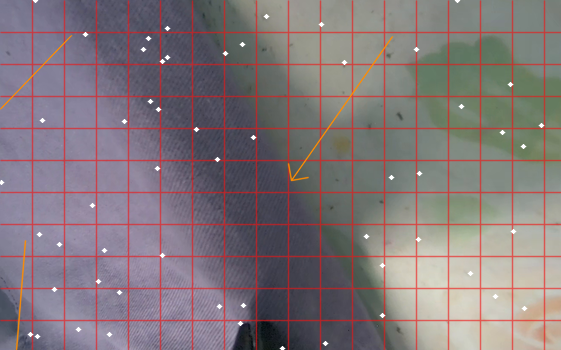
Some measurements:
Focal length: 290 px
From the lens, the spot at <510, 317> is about 4.5 inches away.
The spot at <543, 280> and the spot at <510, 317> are 0.7 inches apart.
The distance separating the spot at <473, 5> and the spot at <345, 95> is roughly 1.7 inches.
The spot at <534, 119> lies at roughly 3.8 inches from the camera.
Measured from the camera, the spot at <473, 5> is 3.6 inches away.
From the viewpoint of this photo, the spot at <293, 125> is 4.7 inches away.
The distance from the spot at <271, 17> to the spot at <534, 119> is 3.6 inches.
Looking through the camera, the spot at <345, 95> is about 4.3 inches away.
